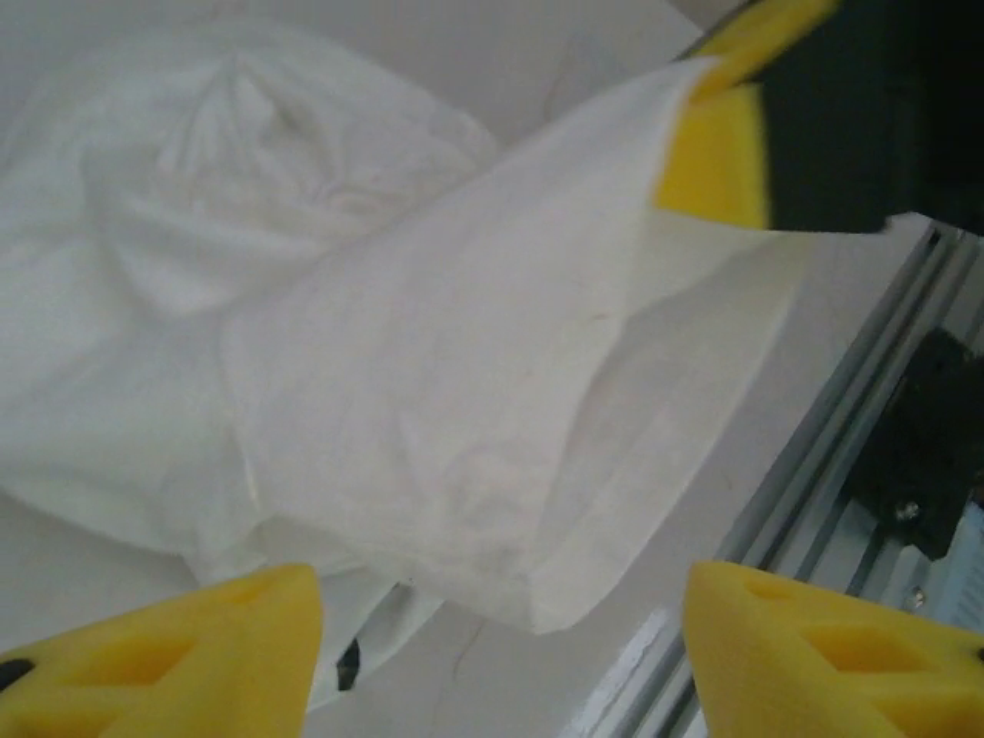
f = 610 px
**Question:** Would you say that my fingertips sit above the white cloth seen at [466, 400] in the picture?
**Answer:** No.

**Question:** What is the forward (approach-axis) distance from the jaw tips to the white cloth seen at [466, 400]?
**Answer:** Approx. 2.6 inches.

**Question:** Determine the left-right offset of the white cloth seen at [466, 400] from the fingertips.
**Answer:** Left: 0.3 inches.

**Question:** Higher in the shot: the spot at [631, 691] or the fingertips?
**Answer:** The fingertips.

